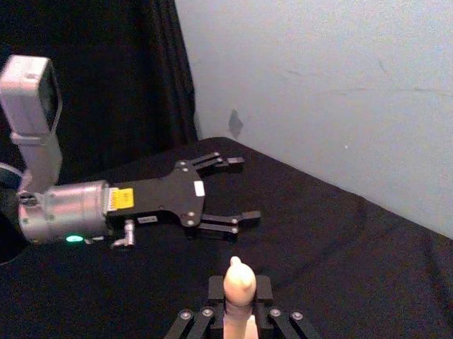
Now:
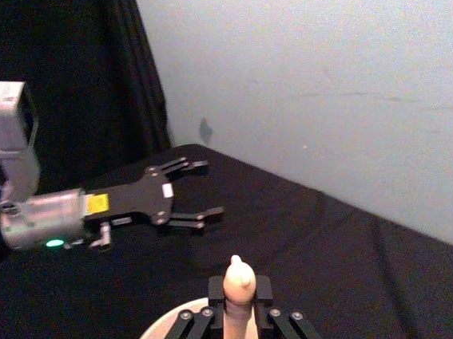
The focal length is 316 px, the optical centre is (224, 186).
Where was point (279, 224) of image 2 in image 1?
[315, 230]
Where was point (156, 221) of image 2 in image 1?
[186, 222]
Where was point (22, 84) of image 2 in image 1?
[47, 60]
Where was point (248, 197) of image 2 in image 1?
[280, 198]
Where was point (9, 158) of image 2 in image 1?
[29, 144]
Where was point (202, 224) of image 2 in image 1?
[236, 229]
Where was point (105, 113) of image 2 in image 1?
[132, 101]
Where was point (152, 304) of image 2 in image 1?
[174, 310]
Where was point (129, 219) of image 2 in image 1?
[155, 218]
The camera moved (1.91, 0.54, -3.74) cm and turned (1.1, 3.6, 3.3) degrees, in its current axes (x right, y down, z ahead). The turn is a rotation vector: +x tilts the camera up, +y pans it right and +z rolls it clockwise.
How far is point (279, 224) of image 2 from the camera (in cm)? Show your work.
In image 1: (315, 230)
Lens distortion: small
Without the rotation = (315, 230) rotated by (-1.1, -3.6, -3.3) degrees = (297, 231)
Disparity in x = 297 - 279 = 18 px
Pixels from centre = 297 - 224 = 73 px
Depth = (focal length * move right - pixels from centre * move ahead) / disparity = (316 * 1.91 - 73 * (-3.74)) / 18 = (603.56 - (-273.02)) / 18 = 876.58 / 18 = 48.7 cm
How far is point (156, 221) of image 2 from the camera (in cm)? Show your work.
In image 1: (186, 222)
Lens distortion: small
Without the rotation = (186, 222) rotated by (-1.1, -3.6, -3.3) degrees = (168, 231)
Disparity in x = 168 - 156 = 12 px
Pixels from centre = 168 - 224 = -56 px
Depth = (focal length * move right - pixels from centre * move ahead) / disparity = (316 * 1.91 - (-56) * (-3.74)) / 12 = (603.56 - 209.44) / 12 = 394.12 / 12 = 32.8 cm
